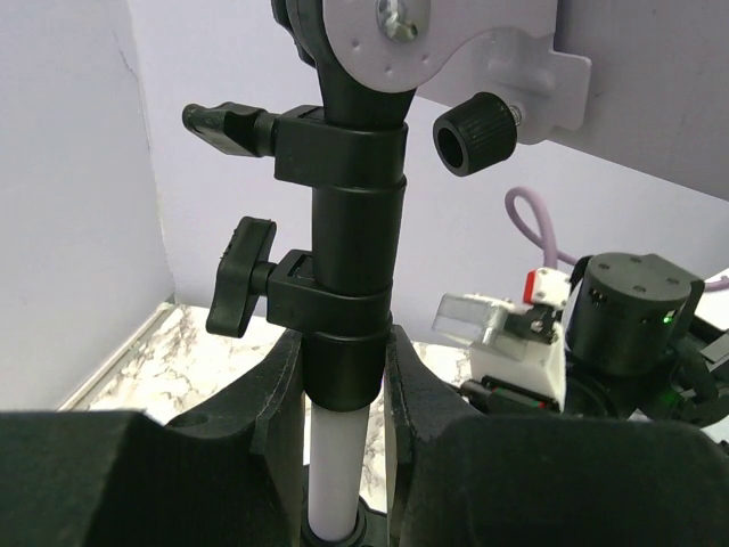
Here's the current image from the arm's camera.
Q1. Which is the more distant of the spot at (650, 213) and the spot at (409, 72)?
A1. the spot at (650, 213)

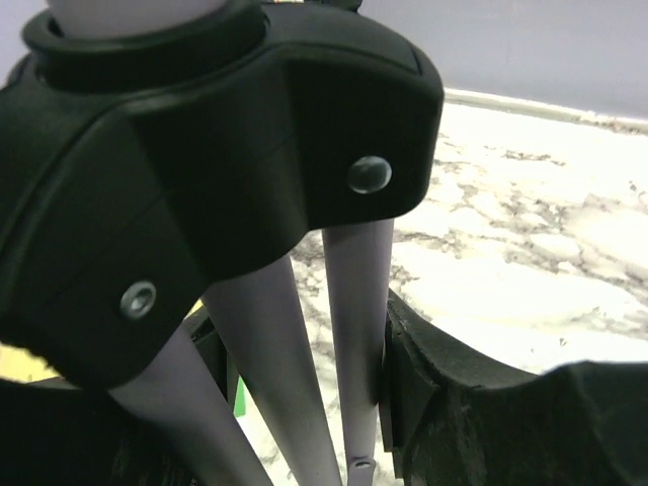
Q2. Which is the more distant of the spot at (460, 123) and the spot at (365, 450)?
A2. the spot at (460, 123)

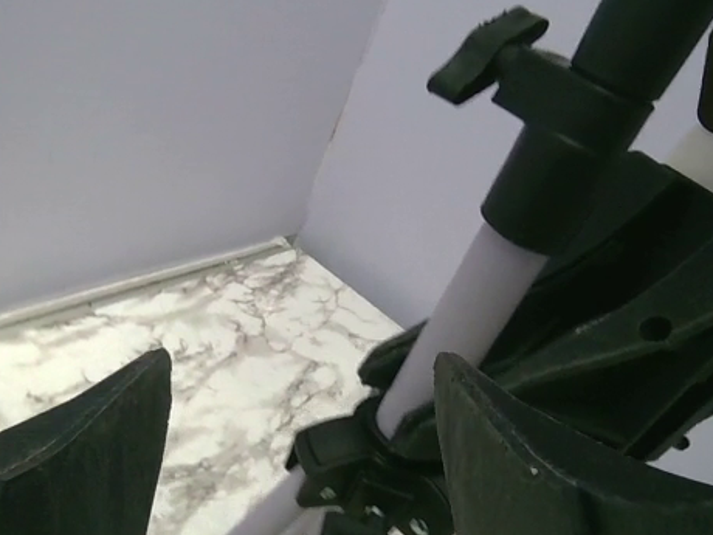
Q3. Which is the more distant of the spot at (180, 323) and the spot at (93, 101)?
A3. the spot at (180, 323)

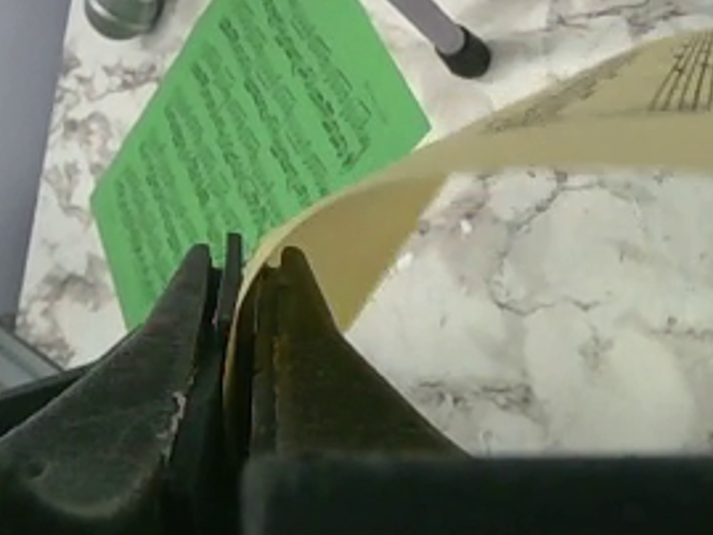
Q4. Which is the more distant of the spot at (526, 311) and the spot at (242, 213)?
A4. the spot at (242, 213)

